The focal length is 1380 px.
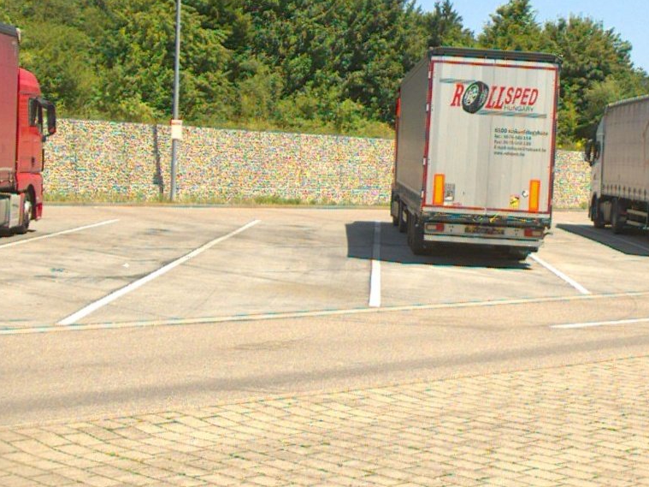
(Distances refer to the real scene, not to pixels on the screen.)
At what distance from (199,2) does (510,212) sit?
28952 mm

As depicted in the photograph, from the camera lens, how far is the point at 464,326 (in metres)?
15.9

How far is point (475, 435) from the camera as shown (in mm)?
8186

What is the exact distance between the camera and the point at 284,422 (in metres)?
8.36

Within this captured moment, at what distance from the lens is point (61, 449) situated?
743 centimetres

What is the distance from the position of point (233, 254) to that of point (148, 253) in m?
1.78

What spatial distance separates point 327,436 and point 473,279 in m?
16.0

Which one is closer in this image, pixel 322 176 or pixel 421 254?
pixel 421 254

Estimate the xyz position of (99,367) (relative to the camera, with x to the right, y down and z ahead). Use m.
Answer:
(-1.89, 1.00, 11.81)

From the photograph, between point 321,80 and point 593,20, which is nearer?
point 321,80

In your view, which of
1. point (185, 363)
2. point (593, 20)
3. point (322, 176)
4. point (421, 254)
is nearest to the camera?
point (185, 363)

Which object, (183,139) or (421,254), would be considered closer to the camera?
(421,254)

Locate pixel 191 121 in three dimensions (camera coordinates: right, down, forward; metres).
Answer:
(-4.95, -4.37, 51.98)

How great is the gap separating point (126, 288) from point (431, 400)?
11.1 m

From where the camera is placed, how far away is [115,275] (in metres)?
21.6

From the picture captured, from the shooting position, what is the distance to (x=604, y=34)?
2842 inches

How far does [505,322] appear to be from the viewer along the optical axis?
650 inches

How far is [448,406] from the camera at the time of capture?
906cm

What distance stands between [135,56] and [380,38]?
560 inches

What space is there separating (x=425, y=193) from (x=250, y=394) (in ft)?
53.8

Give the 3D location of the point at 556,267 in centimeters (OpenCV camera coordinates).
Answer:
(459, 46, 2717)

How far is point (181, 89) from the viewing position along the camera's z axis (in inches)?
2052

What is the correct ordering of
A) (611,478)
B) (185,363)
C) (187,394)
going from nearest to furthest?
(611,478)
(187,394)
(185,363)
